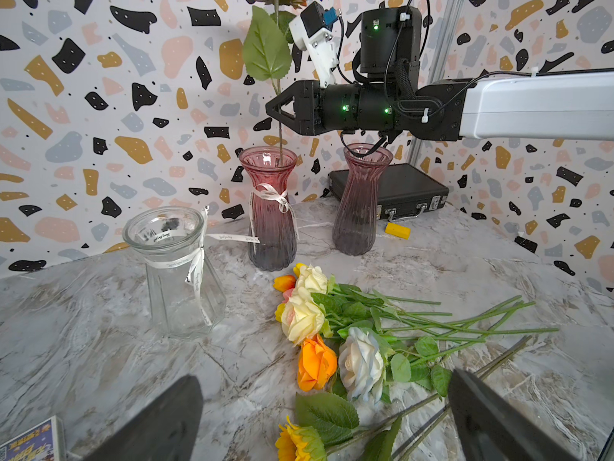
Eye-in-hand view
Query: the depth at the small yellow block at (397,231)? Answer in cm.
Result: I'd estimate 64.4 cm.
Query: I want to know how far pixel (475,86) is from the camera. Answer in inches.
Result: Maybe 10.5 in.
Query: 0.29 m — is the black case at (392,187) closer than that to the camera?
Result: no
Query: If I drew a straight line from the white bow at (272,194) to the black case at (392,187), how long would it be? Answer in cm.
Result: Close to 40.3 cm.
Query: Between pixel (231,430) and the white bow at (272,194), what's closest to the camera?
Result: That's pixel (231,430).
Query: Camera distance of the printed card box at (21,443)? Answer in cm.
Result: It's about 31.2 cm away.
